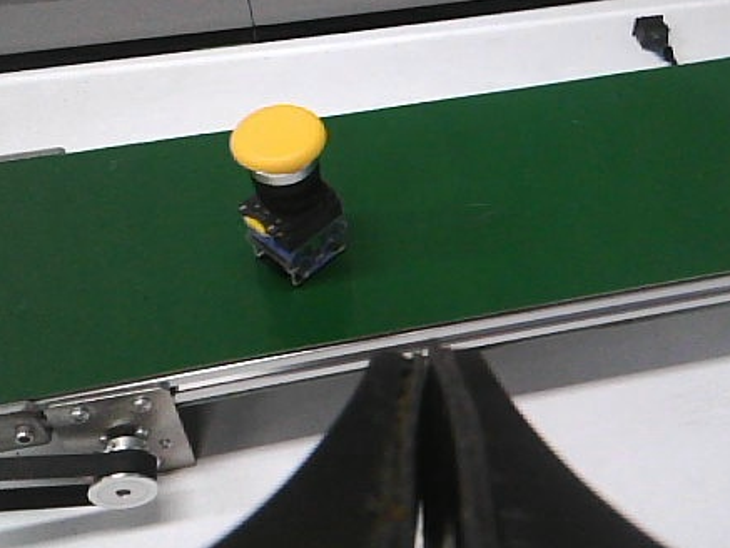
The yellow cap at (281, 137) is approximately 1.5 inches in width.
